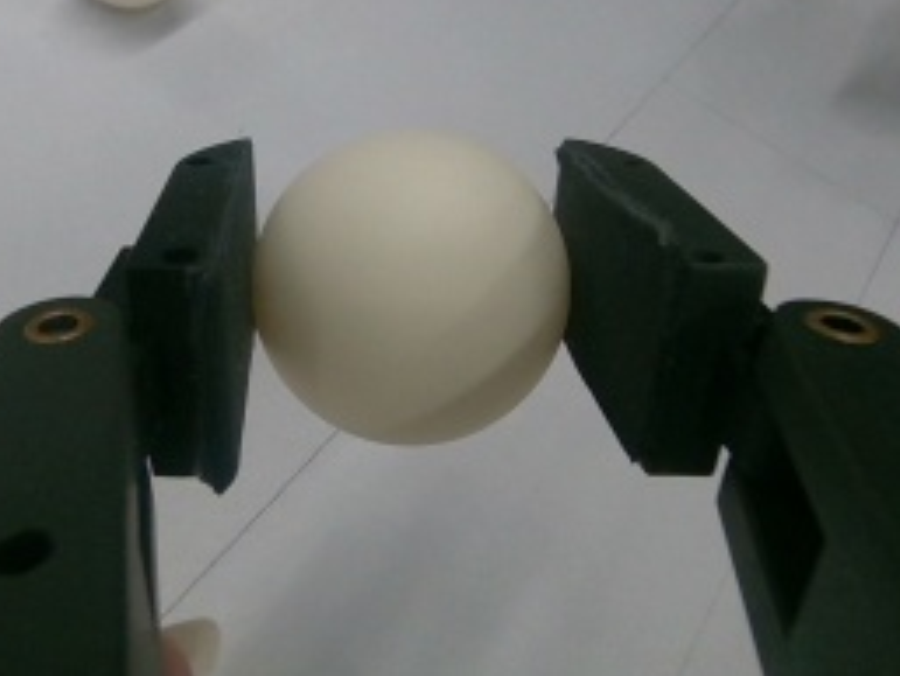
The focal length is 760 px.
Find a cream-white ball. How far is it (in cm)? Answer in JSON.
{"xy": [411, 285], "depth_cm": 9.7}
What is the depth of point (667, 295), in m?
0.082
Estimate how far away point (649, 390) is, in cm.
8.6
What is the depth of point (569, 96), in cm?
27.1
